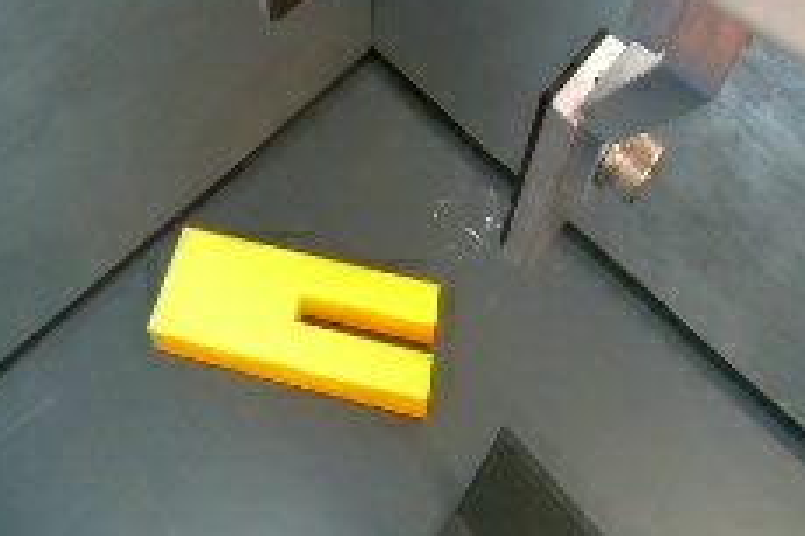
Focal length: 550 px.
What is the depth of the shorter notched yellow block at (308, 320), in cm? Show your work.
Actual span: about 13.4 cm
Edges: (166, 285), (404, 345)
Apparent span = sqrt((404 - 166)^2 + (345 - 285)^2) = 245 px
Distance from the camera = focal length * actual span / apparent span = 550 * 13.4 / 245 = 30.1 cm
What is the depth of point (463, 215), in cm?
35.0
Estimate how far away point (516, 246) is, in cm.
13.7
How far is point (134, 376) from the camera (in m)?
0.30
